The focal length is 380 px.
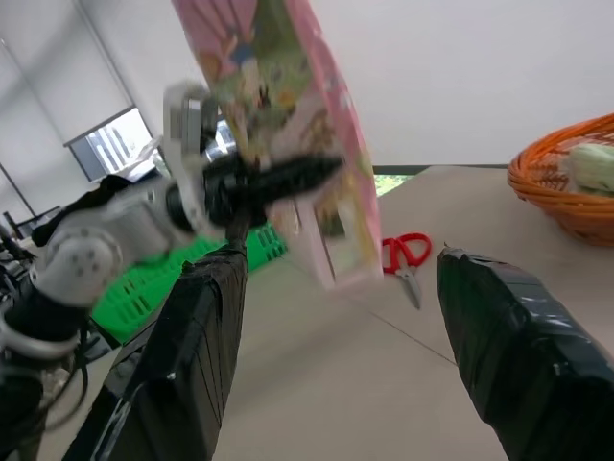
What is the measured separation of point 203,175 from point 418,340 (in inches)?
9.56

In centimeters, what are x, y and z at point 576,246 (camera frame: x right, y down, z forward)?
(28.4, 1.4, 38.8)

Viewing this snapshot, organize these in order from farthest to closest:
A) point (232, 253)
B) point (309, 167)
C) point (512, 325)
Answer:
point (309, 167)
point (232, 253)
point (512, 325)

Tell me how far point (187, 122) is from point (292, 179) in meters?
0.09

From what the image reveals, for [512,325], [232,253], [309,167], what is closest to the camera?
[512,325]

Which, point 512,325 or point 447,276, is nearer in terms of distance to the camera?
point 512,325

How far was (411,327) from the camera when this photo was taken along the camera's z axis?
373 mm

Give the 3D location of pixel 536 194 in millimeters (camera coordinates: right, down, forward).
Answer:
(237, -38, 379)

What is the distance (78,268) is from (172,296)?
259 mm

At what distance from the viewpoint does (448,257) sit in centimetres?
9.3

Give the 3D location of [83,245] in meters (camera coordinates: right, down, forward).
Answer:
(-0.164, 0.010, 0.282)

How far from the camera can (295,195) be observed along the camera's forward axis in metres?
0.27

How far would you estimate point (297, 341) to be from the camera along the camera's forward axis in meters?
0.42

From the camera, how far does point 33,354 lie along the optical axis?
11.63 inches

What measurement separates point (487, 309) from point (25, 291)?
0.34 meters

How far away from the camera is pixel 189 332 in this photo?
0.199 ft

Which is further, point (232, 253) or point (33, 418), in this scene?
point (33, 418)

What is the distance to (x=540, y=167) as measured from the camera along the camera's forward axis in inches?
16.87

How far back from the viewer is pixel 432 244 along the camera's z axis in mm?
493

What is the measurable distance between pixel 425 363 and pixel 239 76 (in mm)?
273

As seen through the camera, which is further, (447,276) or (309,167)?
(309,167)

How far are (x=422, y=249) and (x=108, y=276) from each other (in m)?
0.36

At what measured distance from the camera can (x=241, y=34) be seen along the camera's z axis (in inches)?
9.21
